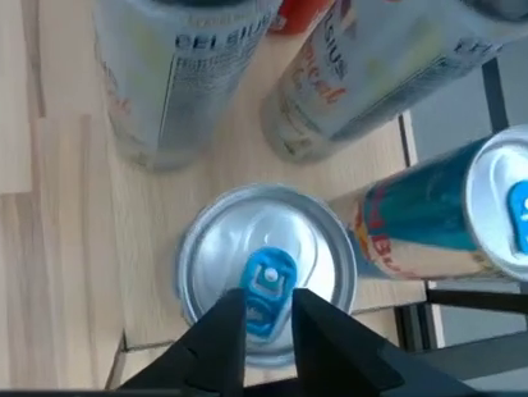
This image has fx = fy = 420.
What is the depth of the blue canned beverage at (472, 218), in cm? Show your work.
True size ≈ 4.6 cm
Edges: (446, 154), (497, 279)
Apparent size = √((497 - 446)² + (279 - 154)²) = 135 px
Depth = focal length × true size / apparent size = 420 × 4.6 / 135 = 14.3 cm
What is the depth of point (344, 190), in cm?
26.9
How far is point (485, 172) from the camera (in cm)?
13.3
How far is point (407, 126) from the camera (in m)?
0.297
